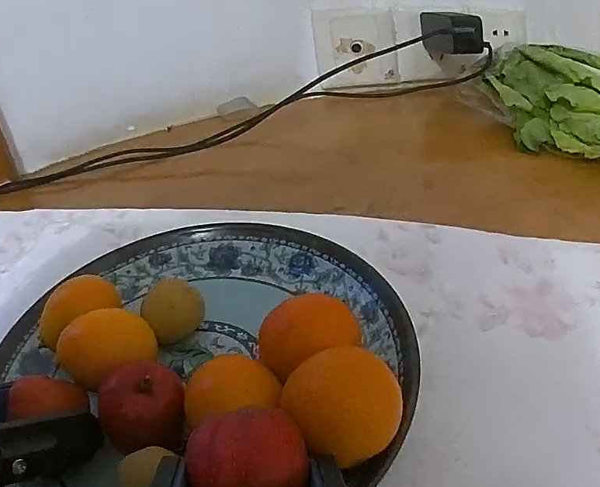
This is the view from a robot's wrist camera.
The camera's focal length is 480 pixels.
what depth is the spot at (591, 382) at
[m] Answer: ~0.16 m.
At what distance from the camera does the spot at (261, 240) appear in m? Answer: ~0.23 m.
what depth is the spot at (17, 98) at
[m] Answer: ~0.41 m.
